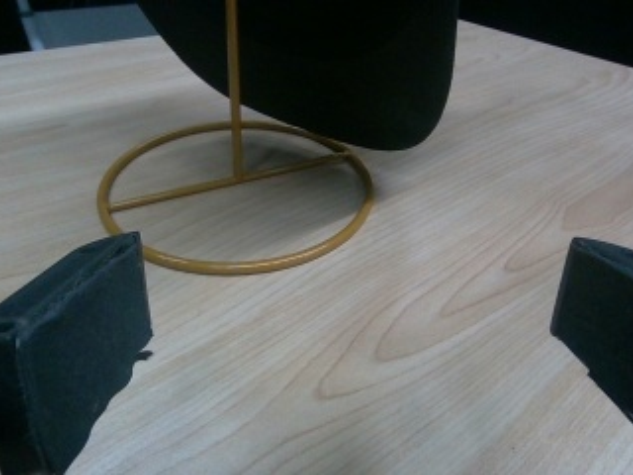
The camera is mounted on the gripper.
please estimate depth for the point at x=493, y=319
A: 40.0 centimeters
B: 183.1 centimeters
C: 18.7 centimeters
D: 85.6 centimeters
C
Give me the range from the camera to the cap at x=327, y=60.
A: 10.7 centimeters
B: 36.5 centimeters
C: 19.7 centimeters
C
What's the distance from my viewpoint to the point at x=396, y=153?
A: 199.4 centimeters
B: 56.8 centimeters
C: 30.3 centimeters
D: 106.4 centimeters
C
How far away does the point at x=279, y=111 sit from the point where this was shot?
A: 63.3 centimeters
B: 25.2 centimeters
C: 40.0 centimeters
B
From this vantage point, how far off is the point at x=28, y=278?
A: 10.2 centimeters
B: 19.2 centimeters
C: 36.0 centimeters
B
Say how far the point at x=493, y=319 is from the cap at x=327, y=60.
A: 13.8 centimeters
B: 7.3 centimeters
A
